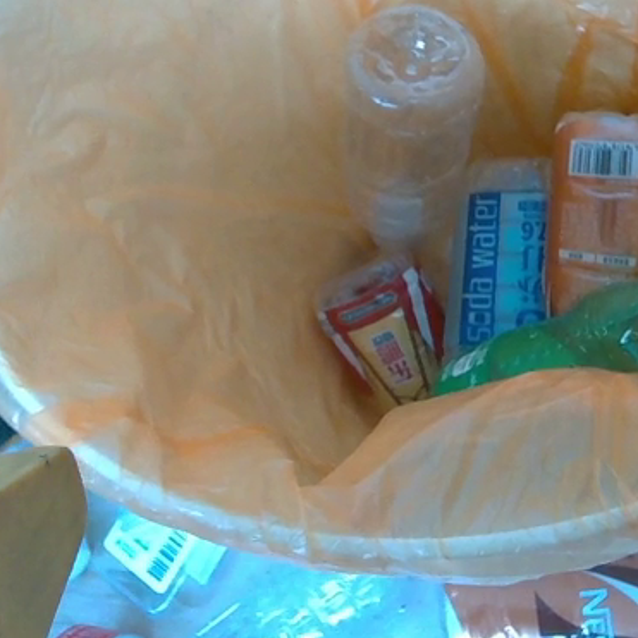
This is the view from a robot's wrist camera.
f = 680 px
(1) Which side, left or right, should the arm veer to avoid clipping the bottle @ column 415, row 61?
Solution: Left.
(2) Suppose a fan blew on the orange bag @ column 140, row 224 from the side that faces the centre of the picture. Which way would it get pushed, right or left?
Solution: Left.
